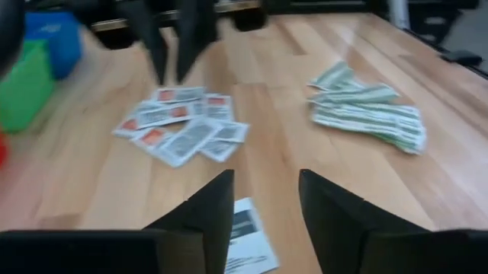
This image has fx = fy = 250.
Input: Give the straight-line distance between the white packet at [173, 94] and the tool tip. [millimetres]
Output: About 235 millimetres straight-line.
